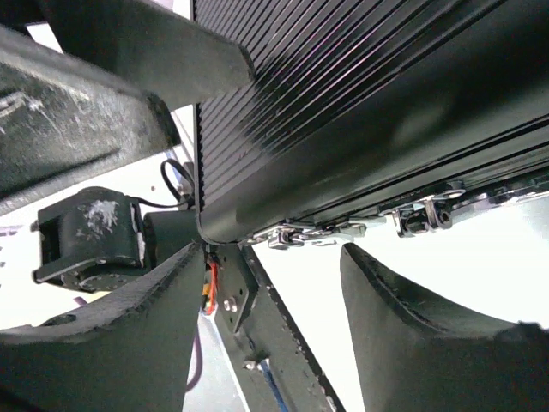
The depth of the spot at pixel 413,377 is 7.2 cm.
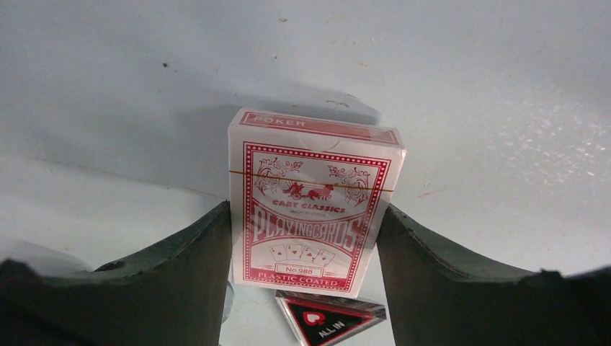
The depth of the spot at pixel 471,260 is 7.9 cm.
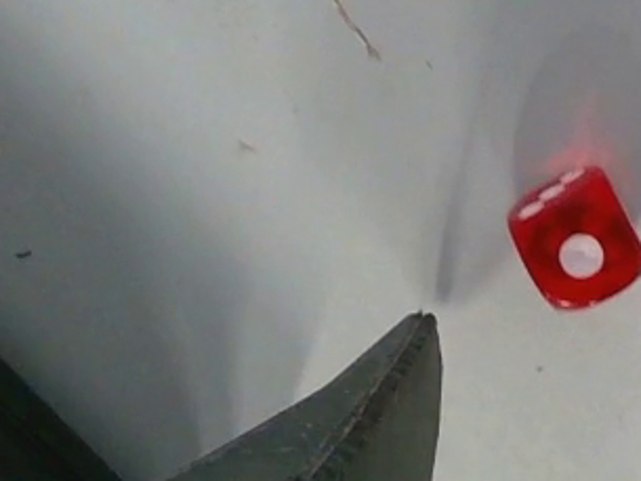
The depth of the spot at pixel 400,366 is 11.6 cm.
